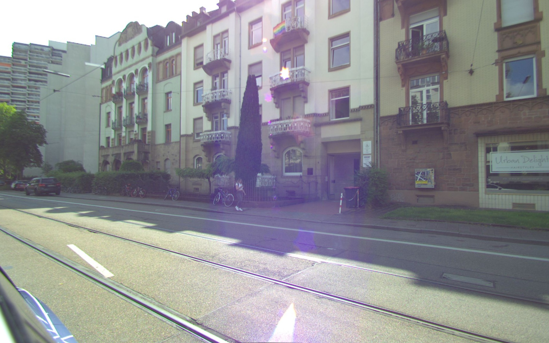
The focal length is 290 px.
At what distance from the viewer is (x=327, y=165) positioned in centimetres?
1980

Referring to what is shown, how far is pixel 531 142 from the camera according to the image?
13464mm

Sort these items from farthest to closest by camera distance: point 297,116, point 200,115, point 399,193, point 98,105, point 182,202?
point 98,105
point 200,115
point 297,116
point 182,202
point 399,193

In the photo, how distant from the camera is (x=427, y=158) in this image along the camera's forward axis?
609 inches

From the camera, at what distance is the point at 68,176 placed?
32133 mm

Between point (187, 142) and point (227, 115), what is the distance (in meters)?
6.46

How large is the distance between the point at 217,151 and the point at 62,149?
4608 centimetres

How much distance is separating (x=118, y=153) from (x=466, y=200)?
33.7 m

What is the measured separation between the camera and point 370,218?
11366 millimetres

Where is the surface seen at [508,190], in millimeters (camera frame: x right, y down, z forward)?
(11132, 895, 13341)

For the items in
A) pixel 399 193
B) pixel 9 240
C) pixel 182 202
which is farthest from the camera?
pixel 182 202

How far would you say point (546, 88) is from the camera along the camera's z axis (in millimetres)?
12668

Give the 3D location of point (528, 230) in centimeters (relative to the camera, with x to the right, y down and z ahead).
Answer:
(768, 174, 847)

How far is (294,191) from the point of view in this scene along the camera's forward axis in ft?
65.9

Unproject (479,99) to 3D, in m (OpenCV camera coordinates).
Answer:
(10.37, -3.41, 14.14)

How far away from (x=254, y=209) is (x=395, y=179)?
8.37 m

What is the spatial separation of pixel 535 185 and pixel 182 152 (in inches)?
1050

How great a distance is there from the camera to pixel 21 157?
46564 millimetres

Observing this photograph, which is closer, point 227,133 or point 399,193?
point 399,193

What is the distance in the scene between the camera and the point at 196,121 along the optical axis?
92.9 ft

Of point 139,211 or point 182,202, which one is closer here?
point 139,211

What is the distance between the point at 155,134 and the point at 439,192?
2837cm

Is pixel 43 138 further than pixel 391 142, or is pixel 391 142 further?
pixel 43 138
